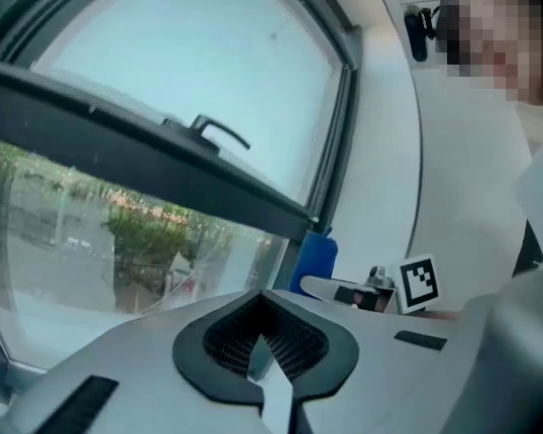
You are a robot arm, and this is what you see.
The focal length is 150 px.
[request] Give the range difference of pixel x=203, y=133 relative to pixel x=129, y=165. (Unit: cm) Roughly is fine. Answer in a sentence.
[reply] That's about 10 cm.
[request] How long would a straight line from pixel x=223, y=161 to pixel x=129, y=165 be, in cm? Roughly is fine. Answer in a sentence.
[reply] The distance is about 16 cm.
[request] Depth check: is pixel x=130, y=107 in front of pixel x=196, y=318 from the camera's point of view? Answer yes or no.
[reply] no
